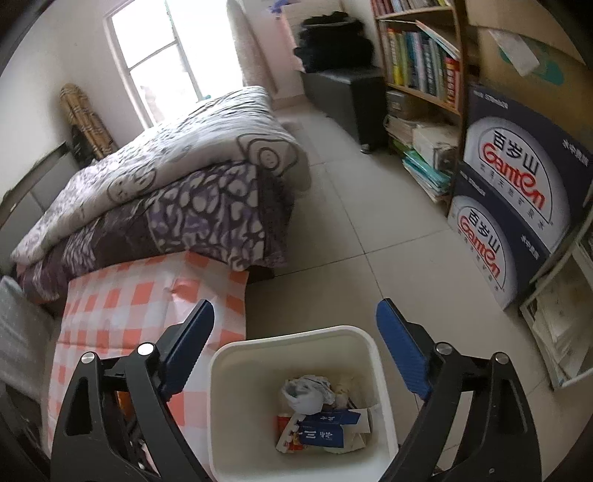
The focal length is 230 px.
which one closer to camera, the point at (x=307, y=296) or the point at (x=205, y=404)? point at (x=205, y=404)
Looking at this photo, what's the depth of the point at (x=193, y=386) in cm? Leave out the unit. 24.8
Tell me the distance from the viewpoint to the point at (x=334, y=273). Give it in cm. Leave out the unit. 63.4
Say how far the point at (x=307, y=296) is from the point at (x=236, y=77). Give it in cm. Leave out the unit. 229.6
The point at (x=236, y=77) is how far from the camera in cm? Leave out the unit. 182.8
